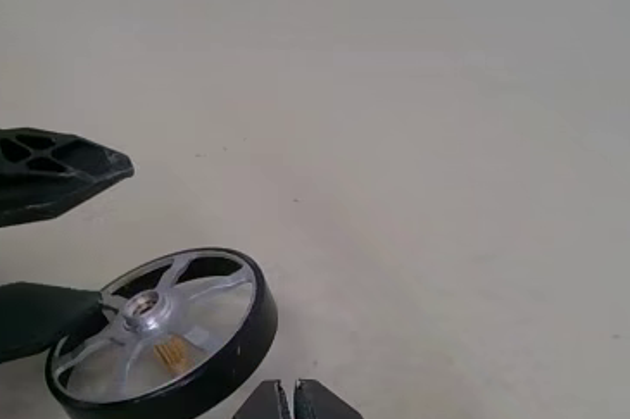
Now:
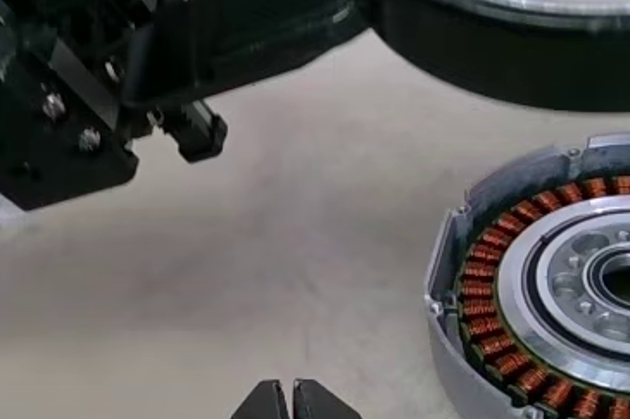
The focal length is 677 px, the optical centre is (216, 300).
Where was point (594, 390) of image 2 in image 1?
out of view
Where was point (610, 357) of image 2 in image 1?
out of view
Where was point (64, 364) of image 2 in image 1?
out of view
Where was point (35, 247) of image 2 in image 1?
out of view
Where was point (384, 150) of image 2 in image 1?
out of view
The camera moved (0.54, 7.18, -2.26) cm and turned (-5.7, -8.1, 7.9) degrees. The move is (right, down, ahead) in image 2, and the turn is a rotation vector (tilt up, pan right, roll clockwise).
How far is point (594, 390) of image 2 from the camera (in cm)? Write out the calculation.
Same point in image 1: out of view, so can't triangulate
Estimated depth ≈ 13.6 cm
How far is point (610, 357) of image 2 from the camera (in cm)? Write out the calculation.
Same point in image 1: out of view, so can't triangulate
Estimated depth ≈ 13.7 cm
